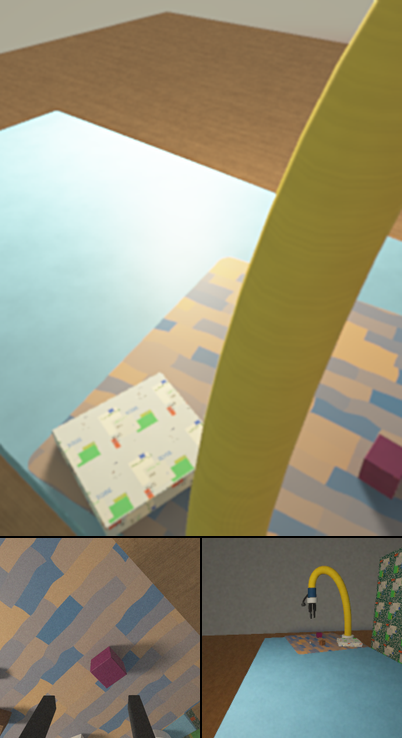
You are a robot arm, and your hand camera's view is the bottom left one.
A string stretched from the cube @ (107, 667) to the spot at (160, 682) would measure 11.4 cm.
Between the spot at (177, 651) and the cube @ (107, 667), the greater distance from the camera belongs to the spot at (177, 651).
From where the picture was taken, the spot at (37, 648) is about 25.8 cm away.
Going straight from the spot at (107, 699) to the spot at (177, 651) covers 14.5 cm.
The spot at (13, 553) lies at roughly 21.2 cm from the camera.
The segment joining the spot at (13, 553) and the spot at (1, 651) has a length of 14.2 cm.
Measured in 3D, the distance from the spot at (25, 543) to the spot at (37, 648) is 14.3 cm.
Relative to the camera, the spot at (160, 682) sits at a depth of 28.3 cm.
